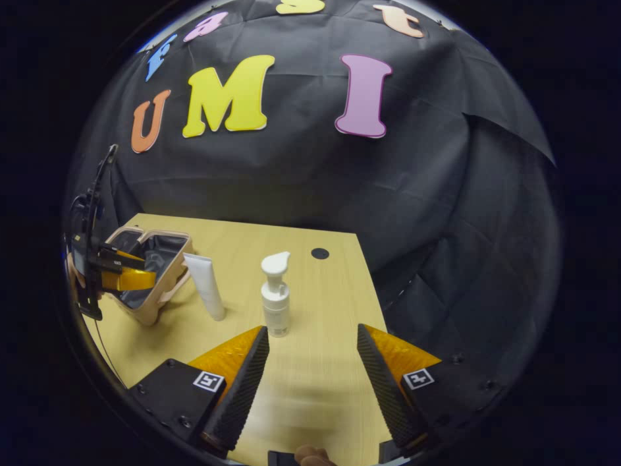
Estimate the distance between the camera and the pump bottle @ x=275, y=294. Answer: 330 mm.
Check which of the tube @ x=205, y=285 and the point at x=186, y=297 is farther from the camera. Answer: The point at x=186, y=297.
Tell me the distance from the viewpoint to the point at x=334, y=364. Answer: 351 mm.
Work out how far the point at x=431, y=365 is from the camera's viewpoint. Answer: 69 mm.
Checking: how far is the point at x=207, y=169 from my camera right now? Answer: 706 mm.
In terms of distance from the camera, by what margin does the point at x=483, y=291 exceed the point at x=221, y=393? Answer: 540 mm.
